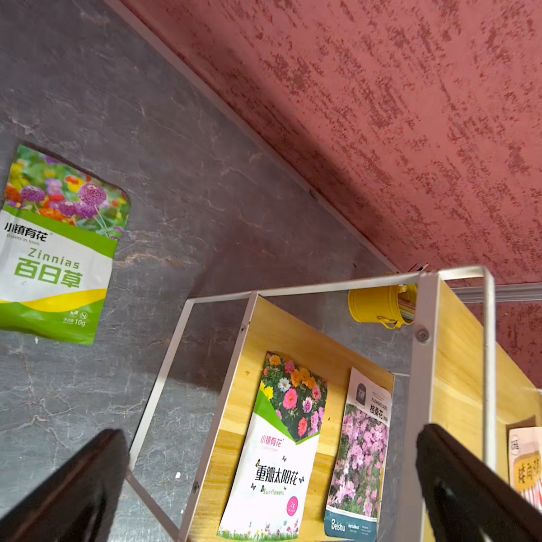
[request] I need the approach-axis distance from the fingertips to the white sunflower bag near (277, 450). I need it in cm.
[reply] 12.7cm.
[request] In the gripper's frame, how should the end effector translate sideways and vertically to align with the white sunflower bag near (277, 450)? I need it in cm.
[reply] Right 0.7cm, then down 19.2cm.
